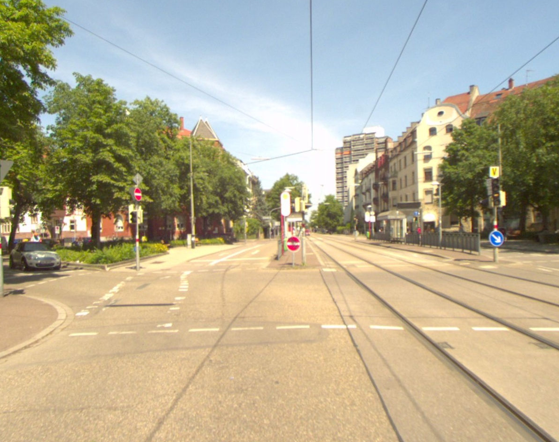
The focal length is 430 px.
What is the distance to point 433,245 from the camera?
28787 mm

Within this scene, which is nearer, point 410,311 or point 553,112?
point 410,311

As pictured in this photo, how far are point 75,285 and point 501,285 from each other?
44.0 ft

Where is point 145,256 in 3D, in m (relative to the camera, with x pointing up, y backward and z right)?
(-2.24, -26.07, -8.53)

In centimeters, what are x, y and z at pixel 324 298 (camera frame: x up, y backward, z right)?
(-185, -1018, 99)

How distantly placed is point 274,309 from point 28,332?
4813 millimetres

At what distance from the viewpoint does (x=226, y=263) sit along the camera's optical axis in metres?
23.1

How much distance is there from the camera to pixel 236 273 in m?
16.8

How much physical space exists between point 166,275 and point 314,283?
735 centimetres

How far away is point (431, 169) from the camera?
68933 mm

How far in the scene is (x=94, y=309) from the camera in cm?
995

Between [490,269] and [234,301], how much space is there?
11011 mm

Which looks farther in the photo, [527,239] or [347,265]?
[527,239]

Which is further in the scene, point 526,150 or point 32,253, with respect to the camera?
point 526,150

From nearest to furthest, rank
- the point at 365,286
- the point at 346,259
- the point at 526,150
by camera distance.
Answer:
the point at 365,286 → the point at 346,259 → the point at 526,150

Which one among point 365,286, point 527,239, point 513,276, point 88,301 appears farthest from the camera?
point 527,239

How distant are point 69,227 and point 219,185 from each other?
3644cm

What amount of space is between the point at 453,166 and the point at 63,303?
1914 inches

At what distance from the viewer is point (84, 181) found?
26.2 metres

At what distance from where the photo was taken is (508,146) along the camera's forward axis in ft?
96.6

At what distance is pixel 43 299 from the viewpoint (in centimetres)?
1194

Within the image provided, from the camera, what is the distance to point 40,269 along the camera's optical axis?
63.1 feet

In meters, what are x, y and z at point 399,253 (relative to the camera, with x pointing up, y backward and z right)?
(-2.15, -28.48, 7.61)
